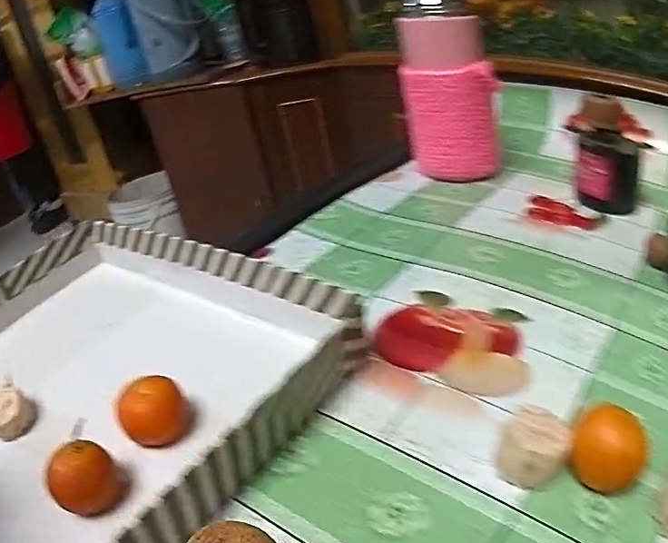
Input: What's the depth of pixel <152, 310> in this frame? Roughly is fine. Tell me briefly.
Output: 13 inches or so.
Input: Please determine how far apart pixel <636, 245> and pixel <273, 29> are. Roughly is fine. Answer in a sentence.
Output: They're about 49 inches apart.
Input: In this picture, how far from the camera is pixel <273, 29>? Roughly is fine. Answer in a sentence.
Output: The depth is 55 inches.
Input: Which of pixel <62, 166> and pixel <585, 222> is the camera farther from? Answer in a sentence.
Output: That would be pixel <62, 166>.
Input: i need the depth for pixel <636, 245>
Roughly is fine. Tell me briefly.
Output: Around 15 inches.
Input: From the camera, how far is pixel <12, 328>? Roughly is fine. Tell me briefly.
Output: Somewhere near 13 inches.
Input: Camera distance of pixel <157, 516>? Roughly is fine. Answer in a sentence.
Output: Pixel <157, 516> sits about 7 inches away.
